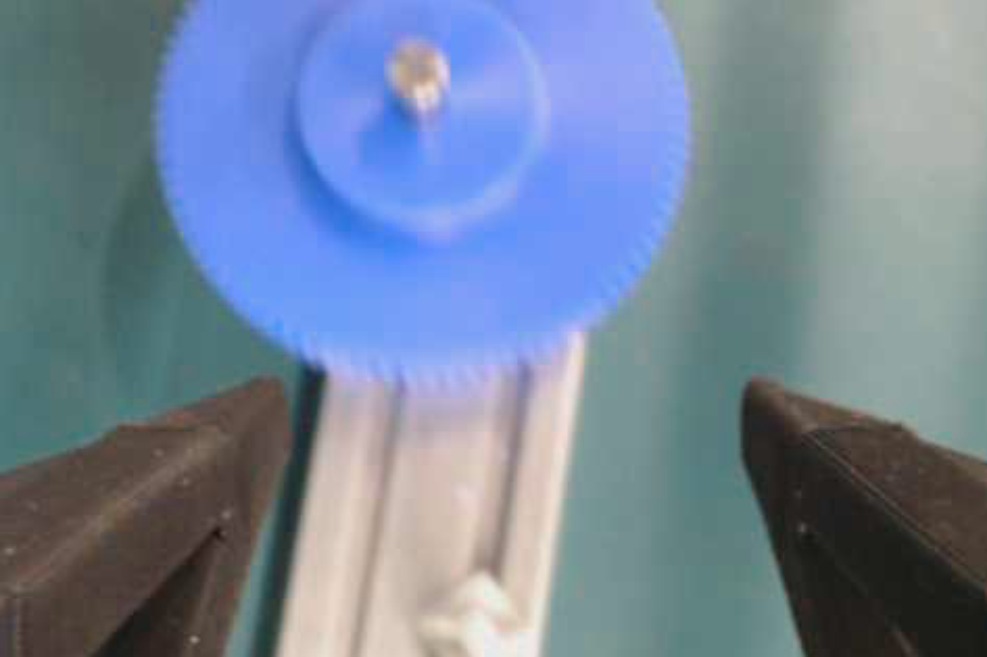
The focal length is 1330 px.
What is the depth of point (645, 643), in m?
0.332
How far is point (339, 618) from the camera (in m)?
0.305
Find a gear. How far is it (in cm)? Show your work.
Location: (424, 130)
Edges: (182, 18), (652, 253)
Apparent size = √((652 - 182)² + (253 - 18)²) = 525 px
True size ≈ 11.6 cm
Depth = focal length · true size / apparent size = 1330 · 11.6 / 525 = 29.4 cm
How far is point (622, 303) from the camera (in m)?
0.351
